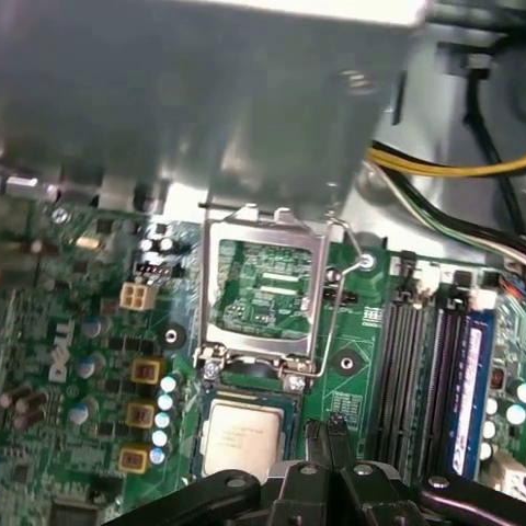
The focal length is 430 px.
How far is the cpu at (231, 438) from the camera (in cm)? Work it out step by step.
Physical size: about 3.4 cm
Endpoints: (202, 435), (283, 444)
Size in the image = sqrt((283 - 202)^2 + (444 - 435)^2) = 81 px
Depth = focal length * physical size / size in the image = 430 * 3.4 / 81 = 18.0 cm
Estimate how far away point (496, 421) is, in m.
0.179
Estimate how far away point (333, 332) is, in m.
0.182
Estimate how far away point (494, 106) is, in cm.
19.8
